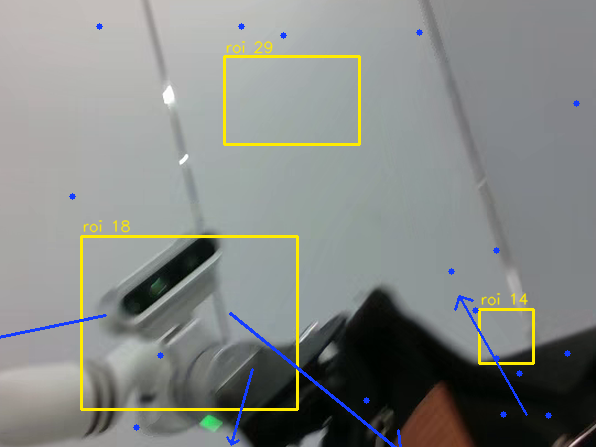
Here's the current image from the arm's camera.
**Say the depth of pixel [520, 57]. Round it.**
85 cm.

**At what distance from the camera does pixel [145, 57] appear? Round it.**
91 cm.

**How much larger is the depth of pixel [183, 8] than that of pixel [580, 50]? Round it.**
16 cm.

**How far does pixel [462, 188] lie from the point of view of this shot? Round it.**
96 cm.

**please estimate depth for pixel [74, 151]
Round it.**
86 cm.

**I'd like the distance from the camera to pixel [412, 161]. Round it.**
95 cm.

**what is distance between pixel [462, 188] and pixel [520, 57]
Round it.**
20 cm.

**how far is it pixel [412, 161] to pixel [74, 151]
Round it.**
46 cm.

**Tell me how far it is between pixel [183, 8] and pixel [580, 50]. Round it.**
52 cm.

